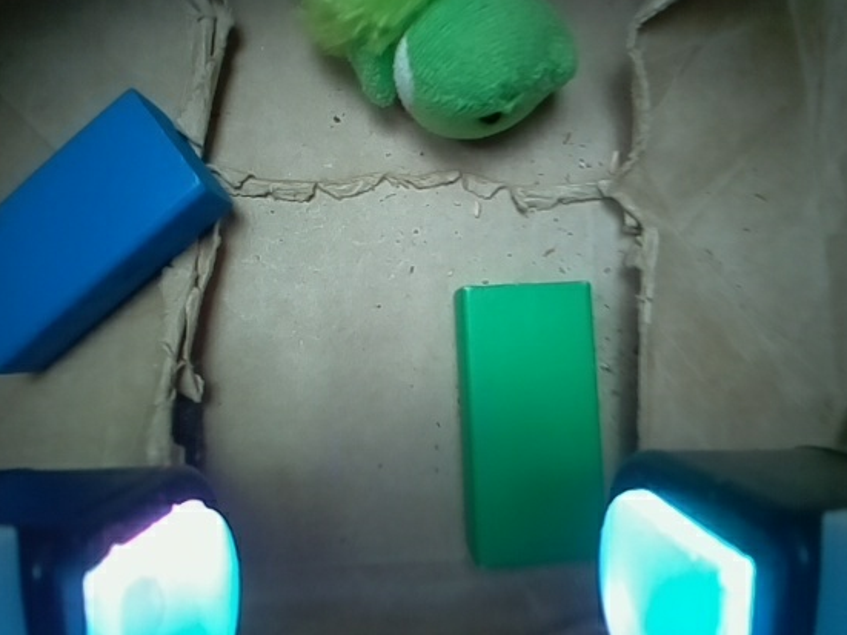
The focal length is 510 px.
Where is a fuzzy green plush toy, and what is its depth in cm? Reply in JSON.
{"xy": [441, 31], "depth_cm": 9.9}
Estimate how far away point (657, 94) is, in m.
0.123
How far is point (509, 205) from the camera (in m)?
0.132
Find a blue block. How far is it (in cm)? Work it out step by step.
Pixel: (126, 196)
Opposite edges: (25, 181), (124, 298)
Size in the image = sqrt((124 - 25)^2 + (298 - 181)^2) = 153 px
Actual size: about 3.5 cm
Depth = focal length * actual size / size in the image = 510 * 3.5 / 153 = 11.7 cm
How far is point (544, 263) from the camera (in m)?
0.132
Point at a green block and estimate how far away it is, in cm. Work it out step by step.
Pixel: (529, 415)
Opposite edges: (521, 284), (538, 563)
Size in the image = sqrt((538 - 521)^2 + (563 - 284)^2) = 280 px
Actual size: about 6.4 cm
Depth = focal length * actual size / size in the image = 510 * 6.4 / 280 = 11.7 cm
